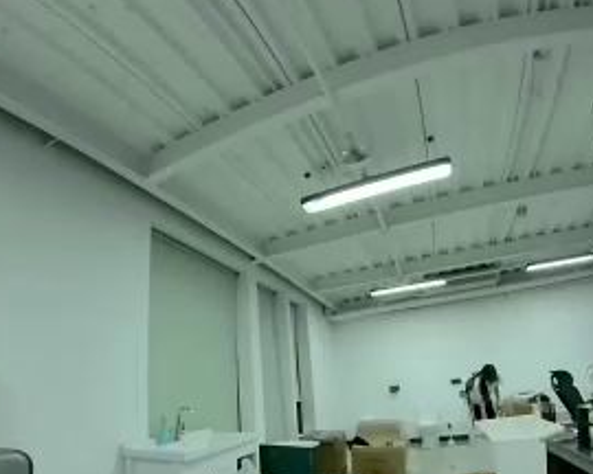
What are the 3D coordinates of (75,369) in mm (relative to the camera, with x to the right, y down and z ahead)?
(-1263, 718, 1538)

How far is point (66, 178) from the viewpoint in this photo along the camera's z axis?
1911mm

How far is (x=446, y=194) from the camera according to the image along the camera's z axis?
3.377 meters

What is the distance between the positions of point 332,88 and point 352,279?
136.12 inches

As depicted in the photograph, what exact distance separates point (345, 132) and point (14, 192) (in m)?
2.029

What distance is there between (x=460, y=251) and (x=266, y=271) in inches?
107.81

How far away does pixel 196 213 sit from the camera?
9.638 feet

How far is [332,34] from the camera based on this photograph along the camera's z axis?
1791 mm

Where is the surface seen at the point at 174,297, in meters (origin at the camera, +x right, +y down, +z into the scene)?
(-1.077, 0.512, 2.777)

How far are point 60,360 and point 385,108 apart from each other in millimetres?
2613

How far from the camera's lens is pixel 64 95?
178.1 cm

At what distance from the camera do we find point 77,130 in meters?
1.859

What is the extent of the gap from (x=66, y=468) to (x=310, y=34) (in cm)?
273.1

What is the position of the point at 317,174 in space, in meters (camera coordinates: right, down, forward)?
(0.181, -0.541, 2.937)

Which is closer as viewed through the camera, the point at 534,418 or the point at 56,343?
the point at 56,343

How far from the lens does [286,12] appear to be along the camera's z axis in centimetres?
156.6

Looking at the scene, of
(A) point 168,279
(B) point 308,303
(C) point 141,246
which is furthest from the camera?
(B) point 308,303

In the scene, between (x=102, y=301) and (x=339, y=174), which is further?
(x=339, y=174)

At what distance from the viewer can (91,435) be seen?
4.776 ft

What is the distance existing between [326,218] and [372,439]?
8.230 ft

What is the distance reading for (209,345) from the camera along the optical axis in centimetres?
304.7

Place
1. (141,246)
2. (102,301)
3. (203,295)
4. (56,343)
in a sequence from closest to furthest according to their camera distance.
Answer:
(56,343)
(102,301)
(141,246)
(203,295)

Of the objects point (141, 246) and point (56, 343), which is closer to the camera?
point (56, 343)
